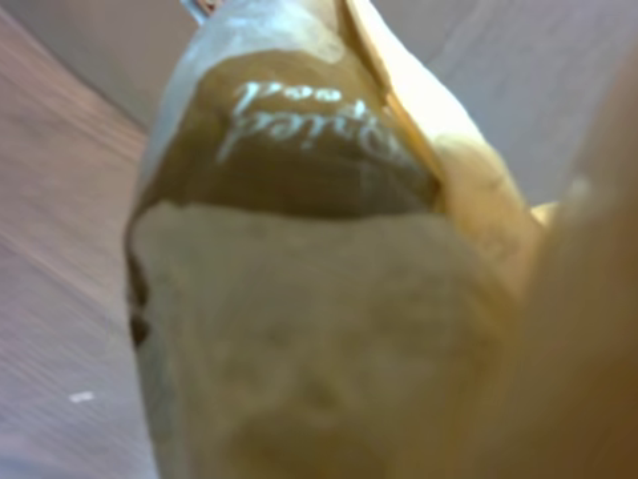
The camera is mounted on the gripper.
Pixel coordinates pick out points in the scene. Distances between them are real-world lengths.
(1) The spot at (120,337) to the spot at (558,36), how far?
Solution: roughly 37.4 centimetres
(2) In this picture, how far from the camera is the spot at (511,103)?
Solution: roughly 27.6 centimetres
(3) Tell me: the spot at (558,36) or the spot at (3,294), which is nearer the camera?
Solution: the spot at (558,36)
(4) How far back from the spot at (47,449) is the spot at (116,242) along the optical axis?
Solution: roughly 8.7 centimetres
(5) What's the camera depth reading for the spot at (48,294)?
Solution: roughly 35.0 centimetres
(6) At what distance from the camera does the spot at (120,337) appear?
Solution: roughly 35.5 centimetres
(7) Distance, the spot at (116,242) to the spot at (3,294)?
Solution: roughly 8.6 centimetres
